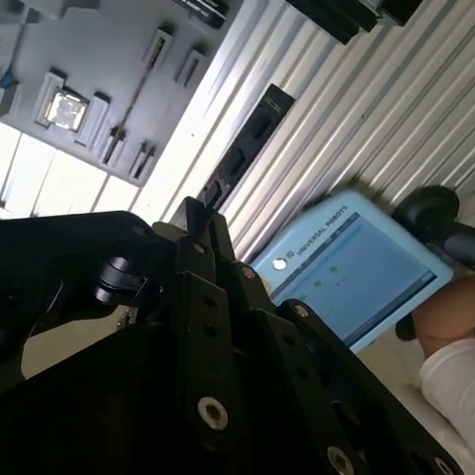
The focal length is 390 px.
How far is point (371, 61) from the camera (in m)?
0.39
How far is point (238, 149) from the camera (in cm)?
14.2
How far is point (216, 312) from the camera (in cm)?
8.9
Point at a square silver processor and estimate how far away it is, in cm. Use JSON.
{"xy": [66, 108], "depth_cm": 39.2}
